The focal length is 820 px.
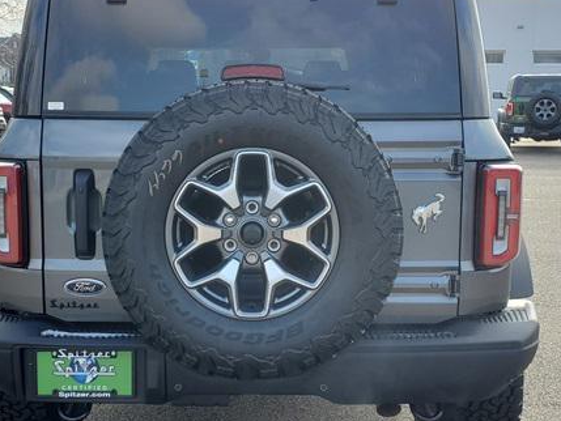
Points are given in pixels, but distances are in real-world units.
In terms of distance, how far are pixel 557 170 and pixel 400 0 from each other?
550 inches

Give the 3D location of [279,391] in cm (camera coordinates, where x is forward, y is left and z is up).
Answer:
(275, 0, -61)

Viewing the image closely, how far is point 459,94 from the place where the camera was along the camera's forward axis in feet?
9.74

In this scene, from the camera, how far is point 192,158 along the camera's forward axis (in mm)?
2541

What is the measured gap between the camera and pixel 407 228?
2883 mm

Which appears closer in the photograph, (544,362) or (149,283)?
(149,283)

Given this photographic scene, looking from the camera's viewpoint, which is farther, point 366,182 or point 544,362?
point 544,362

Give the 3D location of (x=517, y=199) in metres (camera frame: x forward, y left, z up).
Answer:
(2.91, -0.83, 0.04)

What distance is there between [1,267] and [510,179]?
1.82m

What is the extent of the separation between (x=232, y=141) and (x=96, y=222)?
622 mm

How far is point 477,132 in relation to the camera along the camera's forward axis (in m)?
2.93

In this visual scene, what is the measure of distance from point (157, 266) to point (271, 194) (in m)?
0.42

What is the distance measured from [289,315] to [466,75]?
43.8 inches

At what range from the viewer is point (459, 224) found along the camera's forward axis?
2.90 meters

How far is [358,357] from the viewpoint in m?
2.73

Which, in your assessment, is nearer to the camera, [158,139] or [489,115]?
[158,139]

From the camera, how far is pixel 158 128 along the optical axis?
99.6 inches

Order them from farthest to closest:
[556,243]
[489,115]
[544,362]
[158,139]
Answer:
[556,243]
[544,362]
[489,115]
[158,139]

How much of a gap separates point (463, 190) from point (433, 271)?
0.99 ft

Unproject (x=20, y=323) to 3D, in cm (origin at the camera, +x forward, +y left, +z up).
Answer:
(285, 92, -40)

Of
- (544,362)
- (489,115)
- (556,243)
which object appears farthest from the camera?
(556,243)

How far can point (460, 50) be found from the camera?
9.84 feet

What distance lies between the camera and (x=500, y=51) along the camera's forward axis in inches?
1435
